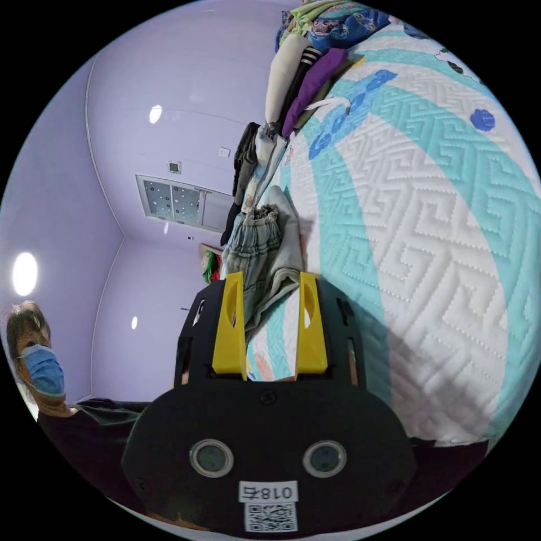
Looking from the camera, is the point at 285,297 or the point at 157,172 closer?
the point at 285,297

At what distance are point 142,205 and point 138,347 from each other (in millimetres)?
2111

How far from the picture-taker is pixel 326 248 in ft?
0.517

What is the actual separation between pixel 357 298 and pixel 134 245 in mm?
3472

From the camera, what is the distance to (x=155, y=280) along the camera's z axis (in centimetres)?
225.8

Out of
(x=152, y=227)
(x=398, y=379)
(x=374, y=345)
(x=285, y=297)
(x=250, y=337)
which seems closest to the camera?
(x=398, y=379)

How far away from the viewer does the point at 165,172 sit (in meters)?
1.275

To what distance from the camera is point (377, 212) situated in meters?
0.103

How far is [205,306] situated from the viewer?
8.6cm

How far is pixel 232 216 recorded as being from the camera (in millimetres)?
720

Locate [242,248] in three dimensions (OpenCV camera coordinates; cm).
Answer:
(-3.7, -3.6, 20.0)

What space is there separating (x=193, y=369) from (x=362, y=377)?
0.244ft

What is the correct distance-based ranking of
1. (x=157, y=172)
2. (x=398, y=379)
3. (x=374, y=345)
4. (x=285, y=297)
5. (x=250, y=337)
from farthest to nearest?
1. (x=157, y=172)
2. (x=250, y=337)
3. (x=285, y=297)
4. (x=374, y=345)
5. (x=398, y=379)

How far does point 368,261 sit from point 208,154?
1.680 m

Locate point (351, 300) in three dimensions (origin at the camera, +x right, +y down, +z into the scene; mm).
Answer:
(62, 18, 113)

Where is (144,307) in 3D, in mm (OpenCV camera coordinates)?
(-2038, 502, 2052)

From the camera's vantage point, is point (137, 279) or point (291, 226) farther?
point (137, 279)

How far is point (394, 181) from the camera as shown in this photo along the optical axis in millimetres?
88

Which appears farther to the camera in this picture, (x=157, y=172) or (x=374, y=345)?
(x=157, y=172)

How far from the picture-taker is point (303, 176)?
256 mm

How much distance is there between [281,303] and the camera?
0.718ft

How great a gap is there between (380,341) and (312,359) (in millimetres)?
55

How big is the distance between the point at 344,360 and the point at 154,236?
3173 mm
